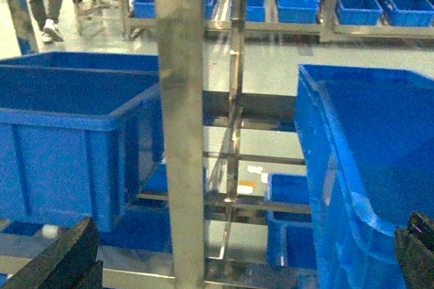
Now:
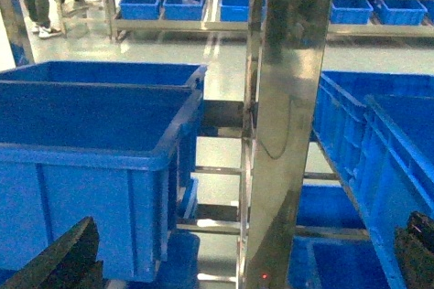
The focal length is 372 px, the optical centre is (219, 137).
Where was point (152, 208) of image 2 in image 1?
[106, 165]
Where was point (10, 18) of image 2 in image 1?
[17, 14]
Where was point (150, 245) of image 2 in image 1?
[106, 196]
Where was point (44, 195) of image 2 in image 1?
[18, 151]
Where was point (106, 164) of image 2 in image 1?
[67, 124]
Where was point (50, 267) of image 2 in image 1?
on the gripper
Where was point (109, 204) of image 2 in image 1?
[71, 160]
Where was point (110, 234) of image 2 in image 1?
[73, 187]
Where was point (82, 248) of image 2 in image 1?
on the gripper
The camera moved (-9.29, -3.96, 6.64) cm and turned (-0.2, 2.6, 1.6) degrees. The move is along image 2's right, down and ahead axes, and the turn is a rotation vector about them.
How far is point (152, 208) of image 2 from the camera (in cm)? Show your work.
Same point in image 1: (106, 165)
Lens distortion: small
Without the rotation = (106, 165) rotated by (0.2, -2.6, -1.6) degrees = (88, 168)
Parallax in x = 88 - 152 = -64 px
Pixels from centre = 88 - 219 = -131 px
Depth = (focal length * move right - pixels from centre * move ahead) / parallax = (372 * (-9.29) - (-131) * 6.64) / (-64) = (-3455.88 - (-869.84)) / (-64) = -2586.04 / (-64) = 40.4 cm
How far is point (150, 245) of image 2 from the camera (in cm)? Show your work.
Same point in image 1: (106, 196)
Lens distortion: small
Without the rotation = (106, 196) rotated by (0.2, -2.6, -1.6) degrees = (89, 199)
Parallax in x = 89 - 150 = -61 px
Pixels from centre = 89 - 219 = -130 px
Depth = (focal length * move right - pixels from centre * move ahead) / parallax = (372 * (-9.29) - (-130) * 6.64) / (-61) = (-3455.88 - (-863.2)) / (-61) = -2592.68 / (-61) = 42.5 cm
